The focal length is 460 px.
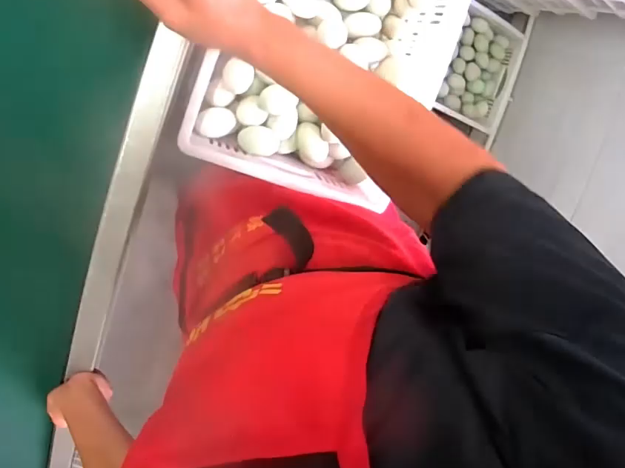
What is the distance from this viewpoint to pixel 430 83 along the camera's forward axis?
613mm

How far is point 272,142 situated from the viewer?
636 mm

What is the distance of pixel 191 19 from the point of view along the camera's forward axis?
1.122 ft

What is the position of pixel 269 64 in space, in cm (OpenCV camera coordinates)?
(-3.4, -14.3, 36.6)

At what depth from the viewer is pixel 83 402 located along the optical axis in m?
0.535

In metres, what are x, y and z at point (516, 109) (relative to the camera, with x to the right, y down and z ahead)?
(0.622, -0.339, 1.228)

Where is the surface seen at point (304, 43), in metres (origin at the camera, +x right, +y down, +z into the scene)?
(-0.003, -0.157, 0.356)

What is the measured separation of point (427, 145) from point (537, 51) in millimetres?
1094

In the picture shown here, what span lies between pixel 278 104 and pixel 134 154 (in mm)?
231

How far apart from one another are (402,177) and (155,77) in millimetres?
269

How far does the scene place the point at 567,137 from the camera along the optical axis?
1055mm

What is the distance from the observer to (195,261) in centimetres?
62.5

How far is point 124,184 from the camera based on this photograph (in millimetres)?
476

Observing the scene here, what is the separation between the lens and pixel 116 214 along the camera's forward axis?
0.490 m

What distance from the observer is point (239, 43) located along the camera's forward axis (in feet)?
1.168
